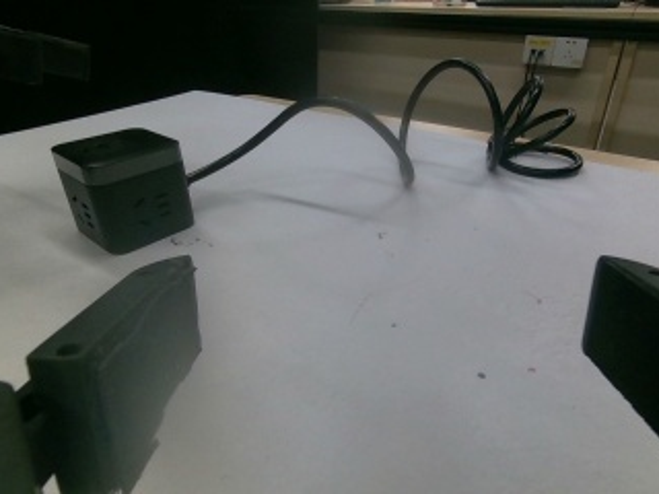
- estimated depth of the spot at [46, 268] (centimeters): 26.4
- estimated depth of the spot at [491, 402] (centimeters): 16.9
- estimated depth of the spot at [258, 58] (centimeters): 138.3
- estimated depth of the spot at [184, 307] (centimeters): 8.8
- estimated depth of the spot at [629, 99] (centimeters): 124.2
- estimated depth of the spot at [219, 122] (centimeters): 52.3
